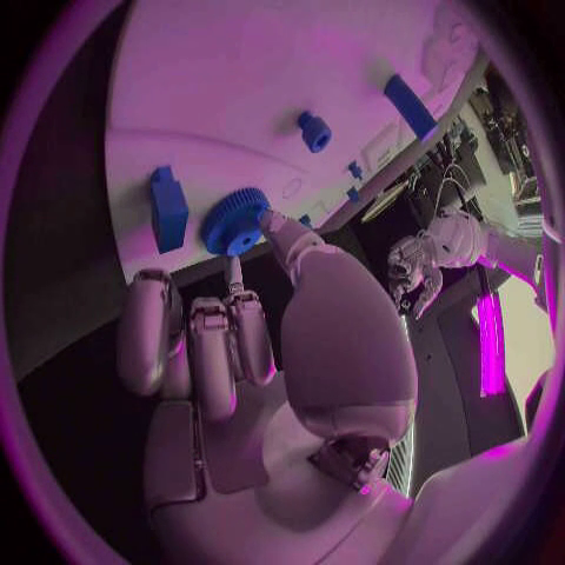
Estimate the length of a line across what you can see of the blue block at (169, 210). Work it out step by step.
Actual size ≈ 3.3 cm
Opposite edges: (166, 166), (173, 249)
Size in pixels = √((173 - 166)² + (249 - 166)²) = 83 px
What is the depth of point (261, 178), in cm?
11.0
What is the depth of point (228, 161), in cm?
7.9
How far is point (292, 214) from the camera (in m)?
0.210
